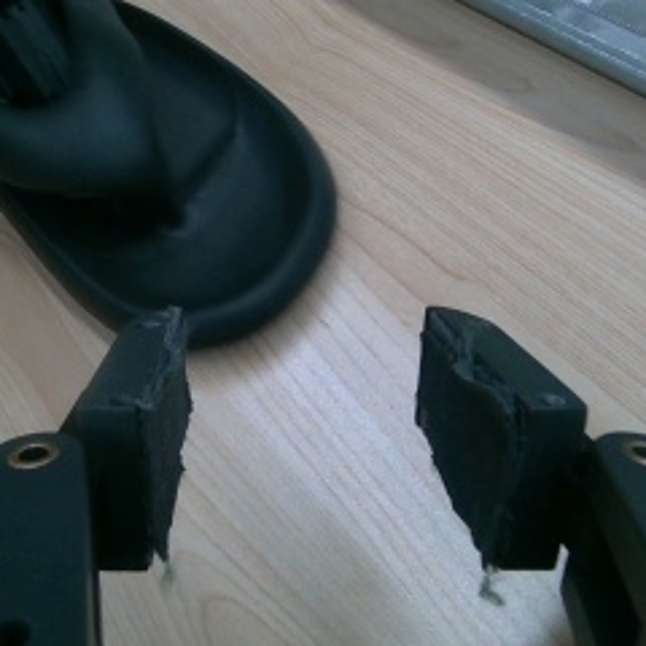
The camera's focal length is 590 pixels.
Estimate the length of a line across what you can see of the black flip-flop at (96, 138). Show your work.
Physical size ≈ 10.7 cm
Edge pixels: (7, 215), (204, 48)
Size in the image = √((204 - 7)² + (215 - 48)²) = 258 px
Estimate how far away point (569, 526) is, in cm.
7.4
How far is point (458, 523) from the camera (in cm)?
16.3
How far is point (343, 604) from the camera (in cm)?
15.6
